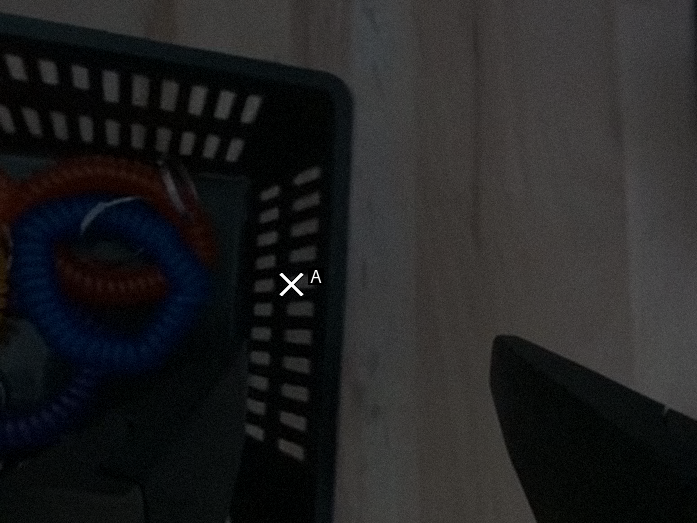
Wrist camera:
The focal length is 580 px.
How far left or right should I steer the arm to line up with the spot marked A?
left: 1.6 cm

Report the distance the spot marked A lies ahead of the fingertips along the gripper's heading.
4.3 cm

